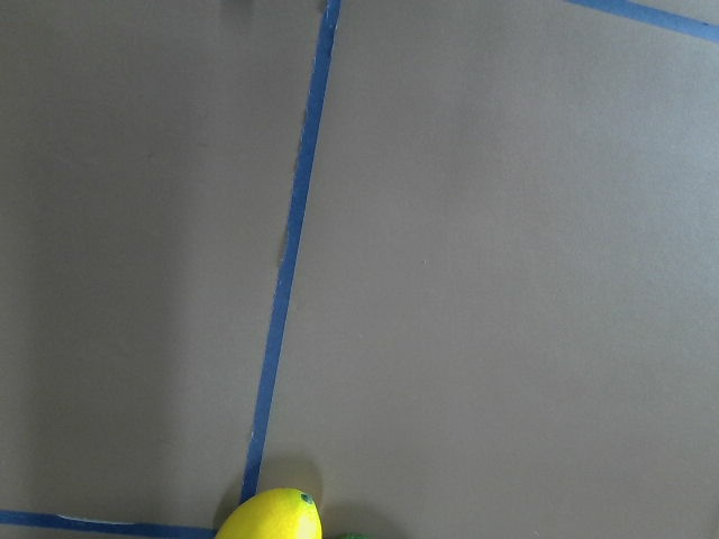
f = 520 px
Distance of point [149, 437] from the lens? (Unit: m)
0.340 metres

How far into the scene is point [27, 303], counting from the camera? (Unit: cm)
31.8 centimetres

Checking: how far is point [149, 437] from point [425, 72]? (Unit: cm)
29.6 centimetres

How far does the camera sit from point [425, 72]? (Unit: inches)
12.9 inches

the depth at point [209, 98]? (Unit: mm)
315 millimetres

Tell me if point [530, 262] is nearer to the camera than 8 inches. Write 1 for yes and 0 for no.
0

